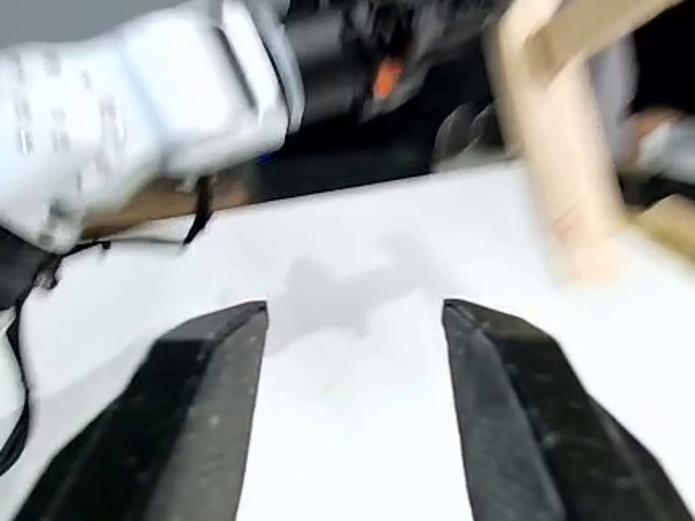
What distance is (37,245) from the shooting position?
8.33 inches

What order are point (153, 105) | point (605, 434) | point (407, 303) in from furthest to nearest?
point (407, 303) → point (153, 105) → point (605, 434)

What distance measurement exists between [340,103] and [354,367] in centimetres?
24.5

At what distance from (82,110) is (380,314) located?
13.25 inches

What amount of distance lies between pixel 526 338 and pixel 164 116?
0.596 feet

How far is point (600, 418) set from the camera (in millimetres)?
60

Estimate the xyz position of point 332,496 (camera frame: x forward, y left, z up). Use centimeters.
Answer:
(31.9, 1.0, -15.7)

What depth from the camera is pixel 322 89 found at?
23.3 centimetres

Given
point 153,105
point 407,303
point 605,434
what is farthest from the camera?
point 407,303

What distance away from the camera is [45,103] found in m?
0.189

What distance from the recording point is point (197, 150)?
21.2 centimetres

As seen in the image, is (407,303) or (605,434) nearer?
(605,434)

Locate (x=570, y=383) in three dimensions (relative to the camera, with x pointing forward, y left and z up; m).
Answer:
(0.063, -0.029, -0.016)

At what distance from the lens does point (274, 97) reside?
8.65 inches

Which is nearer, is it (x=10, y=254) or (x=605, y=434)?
(x=605, y=434)

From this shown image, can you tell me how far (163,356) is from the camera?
69mm

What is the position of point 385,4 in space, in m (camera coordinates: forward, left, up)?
(0.228, -0.017, 0.117)

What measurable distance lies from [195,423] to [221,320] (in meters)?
0.021

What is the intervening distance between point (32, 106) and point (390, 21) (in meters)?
0.153

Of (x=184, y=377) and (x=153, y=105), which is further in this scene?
(x=153, y=105)

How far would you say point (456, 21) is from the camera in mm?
237

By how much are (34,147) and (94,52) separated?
0.045 m

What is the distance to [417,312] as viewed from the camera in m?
0.485
